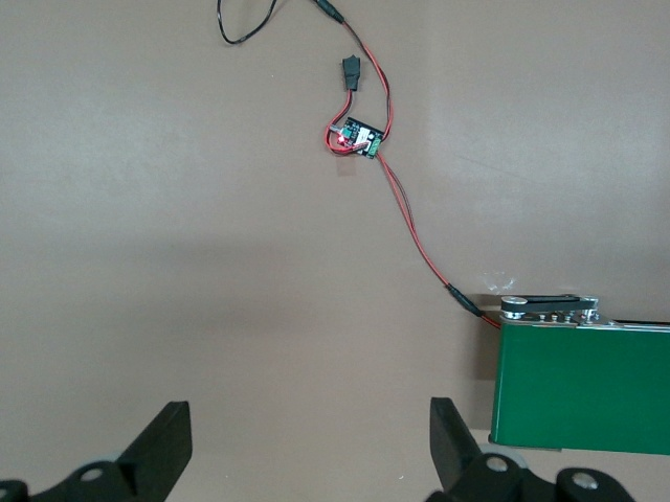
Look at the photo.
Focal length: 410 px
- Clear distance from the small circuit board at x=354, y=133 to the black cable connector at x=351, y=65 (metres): 0.031 meters
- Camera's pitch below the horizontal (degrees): 81 deg
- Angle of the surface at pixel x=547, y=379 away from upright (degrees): 87 deg
